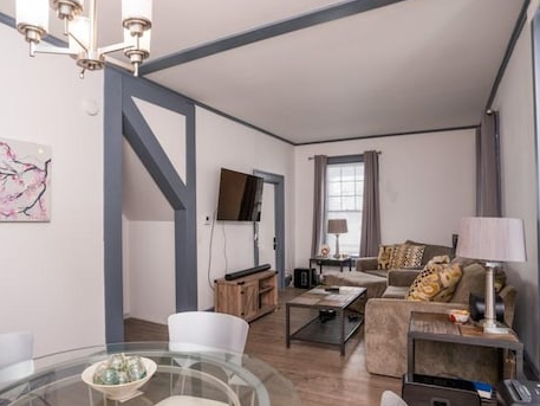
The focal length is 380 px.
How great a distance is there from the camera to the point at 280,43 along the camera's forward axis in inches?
123

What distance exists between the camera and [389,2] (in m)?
2.61

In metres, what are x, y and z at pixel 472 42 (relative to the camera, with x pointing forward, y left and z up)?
(3.31, -1.64, 1.31)

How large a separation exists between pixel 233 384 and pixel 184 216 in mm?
2944

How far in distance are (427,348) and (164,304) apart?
9.70 ft

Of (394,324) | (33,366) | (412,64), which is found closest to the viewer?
(33,366)

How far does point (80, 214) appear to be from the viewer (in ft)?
9.98

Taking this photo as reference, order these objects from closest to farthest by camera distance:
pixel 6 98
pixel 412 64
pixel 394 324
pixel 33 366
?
1. pixel 33 366
2. pixel 6 98
3. pixel 394 324
4. pixel 412 64

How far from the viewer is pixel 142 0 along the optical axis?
1344 millimetres

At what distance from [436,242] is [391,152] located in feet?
5.51

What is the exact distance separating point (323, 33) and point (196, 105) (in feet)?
6.84

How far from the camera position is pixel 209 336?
2.15 meters

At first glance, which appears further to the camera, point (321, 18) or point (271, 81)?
point (271, 81)

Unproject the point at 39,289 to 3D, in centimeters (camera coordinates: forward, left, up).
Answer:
(269, 176, -66)

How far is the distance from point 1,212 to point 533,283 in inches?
148

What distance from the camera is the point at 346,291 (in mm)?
4355

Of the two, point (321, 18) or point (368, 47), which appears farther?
point (368, 47)

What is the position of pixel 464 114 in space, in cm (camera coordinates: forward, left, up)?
(555, -268, 122)

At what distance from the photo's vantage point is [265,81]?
3970 millimetres

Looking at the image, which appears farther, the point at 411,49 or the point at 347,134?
the point at 347,134

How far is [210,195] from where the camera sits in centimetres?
479

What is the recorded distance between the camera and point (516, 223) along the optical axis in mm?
2308

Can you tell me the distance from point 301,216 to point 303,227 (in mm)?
233
